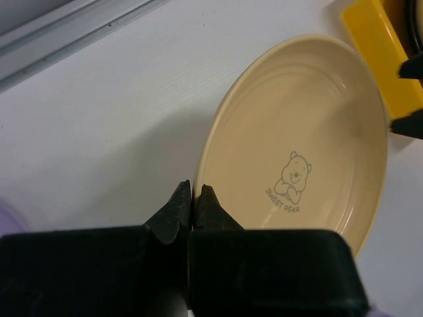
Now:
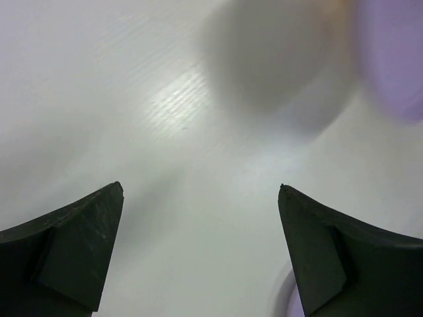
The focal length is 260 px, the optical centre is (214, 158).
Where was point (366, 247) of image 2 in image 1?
on the gripper
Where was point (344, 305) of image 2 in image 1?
on the gripper
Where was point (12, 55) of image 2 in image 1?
[82, 124]
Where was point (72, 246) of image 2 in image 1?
on the gripper
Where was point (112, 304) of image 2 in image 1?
out of view
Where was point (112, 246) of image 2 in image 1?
on the gripper
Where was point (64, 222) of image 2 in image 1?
on the gripper
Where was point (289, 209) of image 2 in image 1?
on the gripper
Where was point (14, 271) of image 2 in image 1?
on the gripper
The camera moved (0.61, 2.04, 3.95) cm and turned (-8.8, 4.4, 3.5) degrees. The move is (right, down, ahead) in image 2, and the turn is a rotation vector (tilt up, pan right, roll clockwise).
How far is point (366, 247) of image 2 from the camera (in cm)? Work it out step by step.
Match in image 1: it moves with the camera, so can't triangulate
Estimated depth ≈ 6.5 cm
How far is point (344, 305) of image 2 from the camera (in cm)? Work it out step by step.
Match in image 1: it moves with the camera, so can't triangulate
Estimated depth ≈ 8.0 cm
